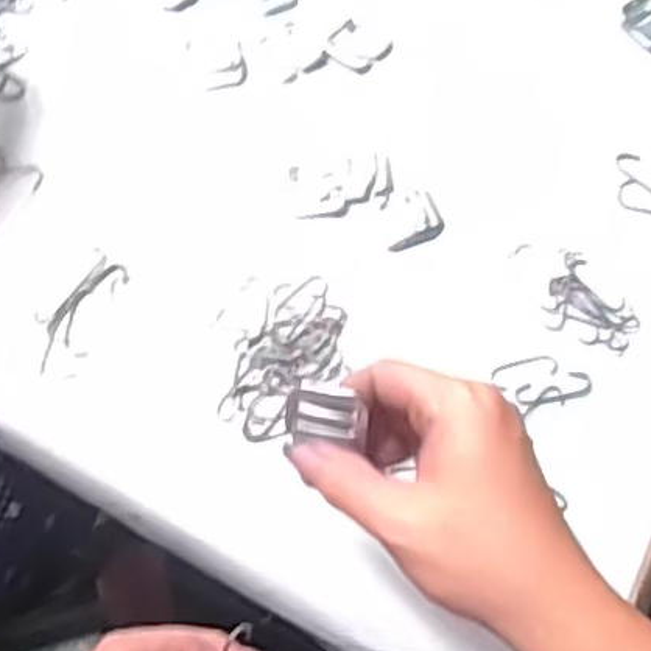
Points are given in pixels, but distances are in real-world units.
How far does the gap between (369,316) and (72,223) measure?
15.6cm

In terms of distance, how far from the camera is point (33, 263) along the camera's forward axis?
48.5 cm

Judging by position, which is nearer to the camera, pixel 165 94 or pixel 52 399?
pixel 52 399

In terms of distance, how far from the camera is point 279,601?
0.43 meters

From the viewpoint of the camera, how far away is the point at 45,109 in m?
0.53

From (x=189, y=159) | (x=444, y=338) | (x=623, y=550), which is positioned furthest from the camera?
(x=189, y=159)

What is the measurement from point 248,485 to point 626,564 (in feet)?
0.56

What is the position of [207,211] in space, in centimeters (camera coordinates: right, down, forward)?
(-5.9, -5.9, 49.9)

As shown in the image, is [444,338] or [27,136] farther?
[27,136]

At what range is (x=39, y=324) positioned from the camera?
0.47m

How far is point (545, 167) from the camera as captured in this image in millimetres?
505

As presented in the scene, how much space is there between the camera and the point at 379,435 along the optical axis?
0.38 meters

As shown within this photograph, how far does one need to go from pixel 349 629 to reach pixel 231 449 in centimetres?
9.4

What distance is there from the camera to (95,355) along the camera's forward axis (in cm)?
46.4

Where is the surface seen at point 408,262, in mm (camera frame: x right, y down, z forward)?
(42, -32, 484)

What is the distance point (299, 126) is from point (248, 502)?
204 mm

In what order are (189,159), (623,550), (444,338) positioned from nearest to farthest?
(623,550) → (444,338) → (189,159)

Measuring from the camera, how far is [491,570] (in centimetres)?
31.2

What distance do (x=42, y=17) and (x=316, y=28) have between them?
0.15 metres

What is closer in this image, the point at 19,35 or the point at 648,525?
the point at 648,525

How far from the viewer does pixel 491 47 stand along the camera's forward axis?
54.4 centimetres

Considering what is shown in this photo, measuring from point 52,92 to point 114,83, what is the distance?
0.03m

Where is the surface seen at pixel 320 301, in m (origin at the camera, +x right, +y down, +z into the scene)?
(-0.002, -0.012, 0.473)
